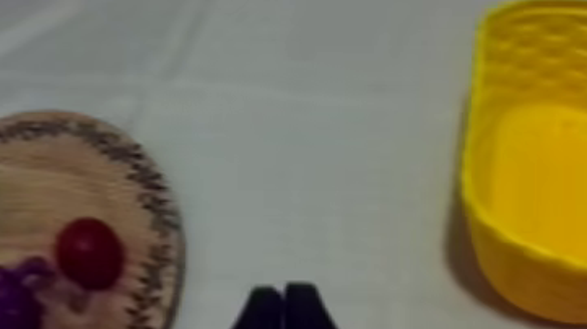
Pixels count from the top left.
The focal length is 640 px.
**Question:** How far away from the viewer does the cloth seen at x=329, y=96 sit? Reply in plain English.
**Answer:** It's about 522mm away.

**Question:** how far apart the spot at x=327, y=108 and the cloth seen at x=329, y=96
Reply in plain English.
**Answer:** The distance is about 12mm.

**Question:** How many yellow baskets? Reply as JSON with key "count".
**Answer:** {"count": 1}

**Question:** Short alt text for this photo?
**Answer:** Round wooden board and yellow basket on white cloth

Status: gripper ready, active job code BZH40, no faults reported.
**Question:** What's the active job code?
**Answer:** The active job code is BZH40.

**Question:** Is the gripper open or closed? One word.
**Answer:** Closed

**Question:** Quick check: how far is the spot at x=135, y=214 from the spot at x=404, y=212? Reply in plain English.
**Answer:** Roughly 197mm.

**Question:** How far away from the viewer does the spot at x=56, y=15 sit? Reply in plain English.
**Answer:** I'd estimate 622mm.

